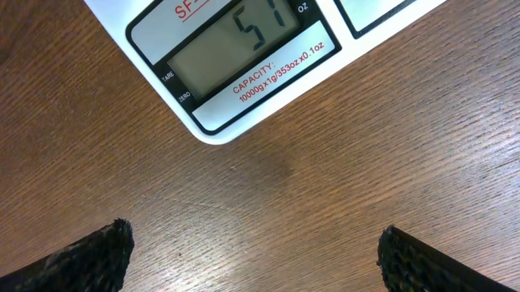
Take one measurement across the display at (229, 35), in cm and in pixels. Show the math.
Real size ≈ 2.0 cm
Edges: (218, 20), (250, 62)
Apparent size = √((250 − 218)² + (62 − 20)²) = 53 px
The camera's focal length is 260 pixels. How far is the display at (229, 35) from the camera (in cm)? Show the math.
Distance from the camera = focal length × real size / apparent size = 260 × 2.0 / 53 = 9.8 cm
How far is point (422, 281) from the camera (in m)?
0.072
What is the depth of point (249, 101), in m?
0.112
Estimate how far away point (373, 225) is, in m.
0.140
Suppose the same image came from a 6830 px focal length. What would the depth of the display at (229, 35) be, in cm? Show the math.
Distance from the camera = focal length × real size / apparent size = 6830 × 2.0 / 53 = 257.7 cm
